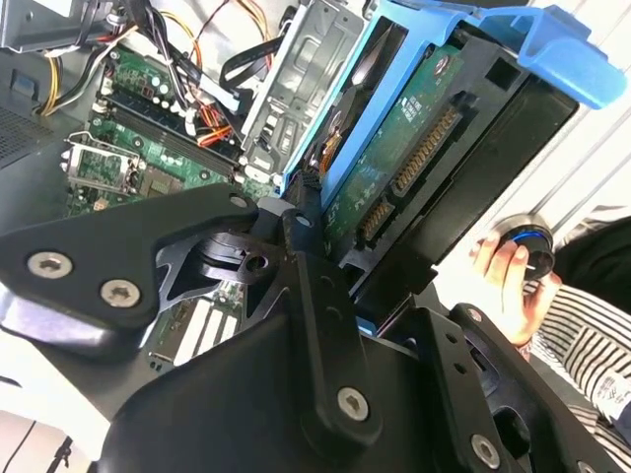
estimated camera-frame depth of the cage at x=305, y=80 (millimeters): 243
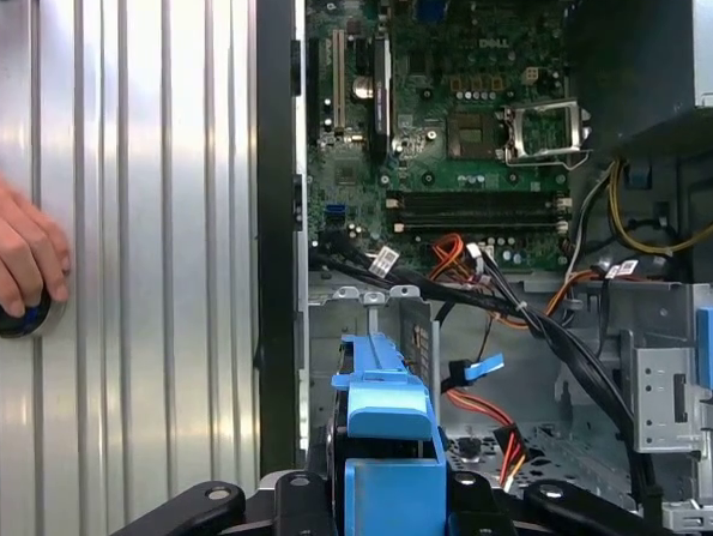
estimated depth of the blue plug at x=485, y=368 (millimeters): 265
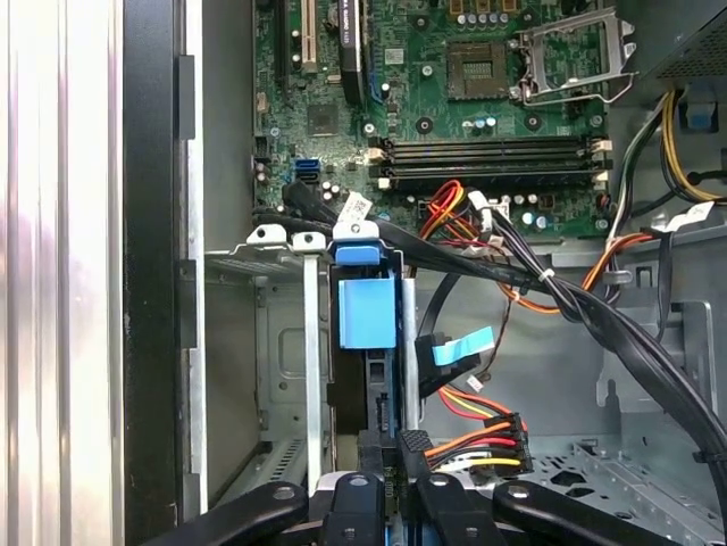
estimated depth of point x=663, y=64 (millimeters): 262
